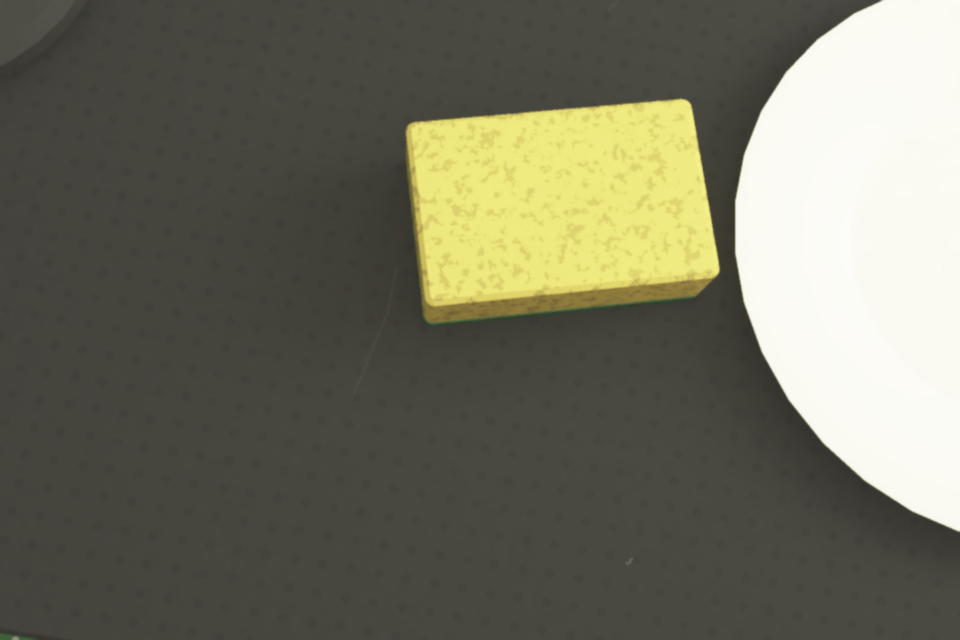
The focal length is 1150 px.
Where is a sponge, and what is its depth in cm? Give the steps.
Pixel: (558, 212)
Edge pixels: (413, 225), (705, 195)
Span in pixels = sqrt((705 - 413)^2 + (225 - 195)^2) = 294 px
Physical span: about 11.1 cm
Depth = focal length * physical span / span in pixels = 1150 * 11.1 / 294 = 43.4 cm
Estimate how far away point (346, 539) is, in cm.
43.1
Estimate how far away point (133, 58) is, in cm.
47.0
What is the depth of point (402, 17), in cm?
48.2
